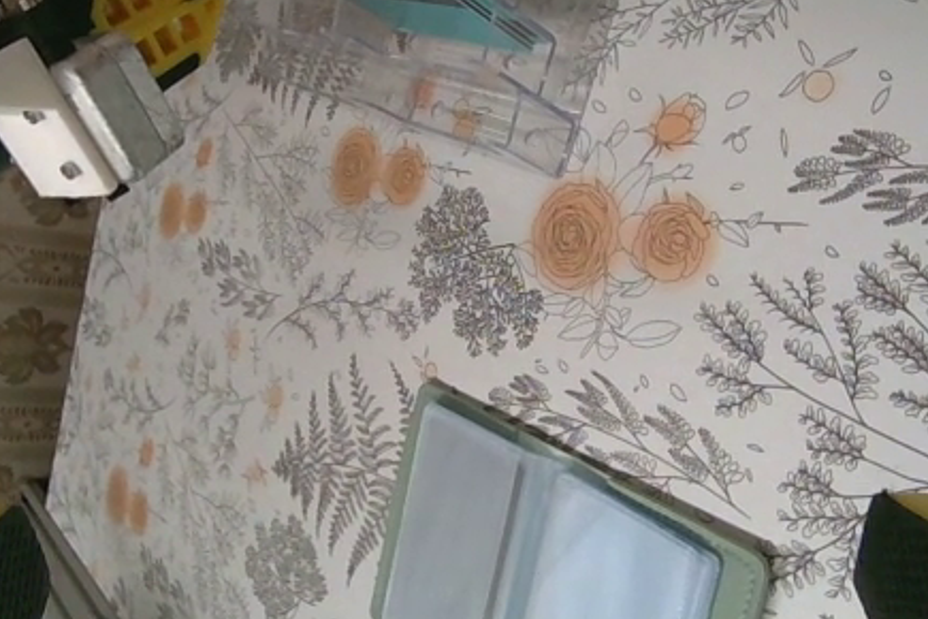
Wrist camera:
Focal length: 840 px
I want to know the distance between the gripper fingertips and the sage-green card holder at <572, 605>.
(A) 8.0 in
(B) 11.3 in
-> (A) 8.0 in
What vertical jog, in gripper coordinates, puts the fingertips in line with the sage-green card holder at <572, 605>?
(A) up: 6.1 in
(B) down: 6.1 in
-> (B) down: 6.1 in
